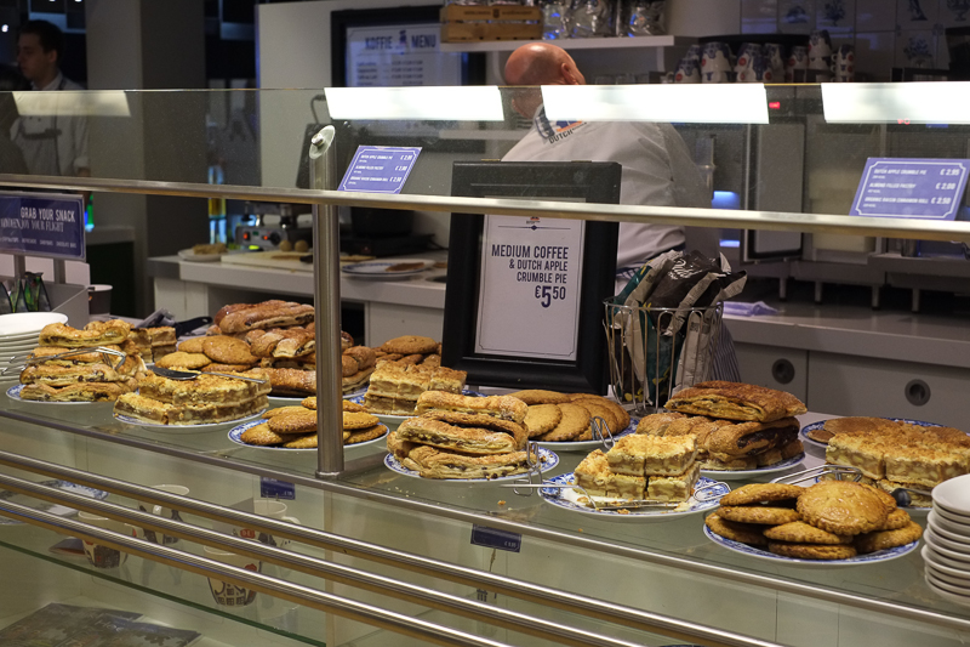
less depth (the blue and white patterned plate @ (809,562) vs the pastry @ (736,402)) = the blue and white patterned plate
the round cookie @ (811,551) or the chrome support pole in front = the round cookie
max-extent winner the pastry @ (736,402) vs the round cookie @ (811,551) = the pastry
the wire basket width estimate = 0.2 m
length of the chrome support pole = 0.5 m
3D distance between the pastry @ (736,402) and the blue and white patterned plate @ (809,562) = 0.4 m
